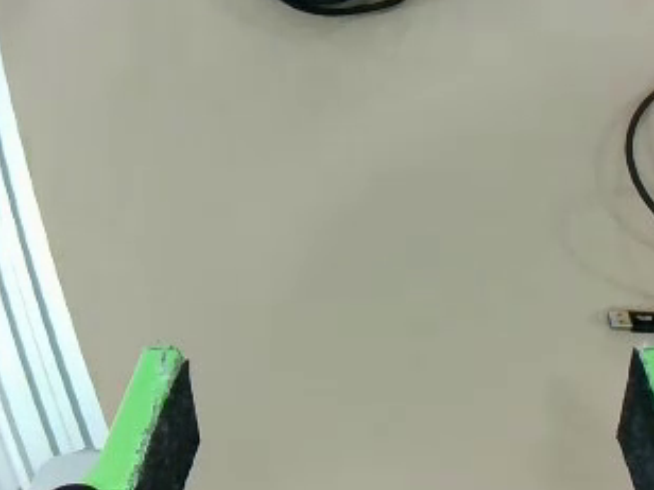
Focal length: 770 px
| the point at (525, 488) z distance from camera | 418 millimeters |
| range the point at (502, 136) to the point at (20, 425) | 433 millimeters |
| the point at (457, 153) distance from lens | 432 millimeters |
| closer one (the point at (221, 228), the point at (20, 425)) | the point at (221, 228) |
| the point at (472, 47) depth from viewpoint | 435 millimeters |
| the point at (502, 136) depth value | 431 millimeters |
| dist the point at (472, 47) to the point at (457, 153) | 64 millimeters |
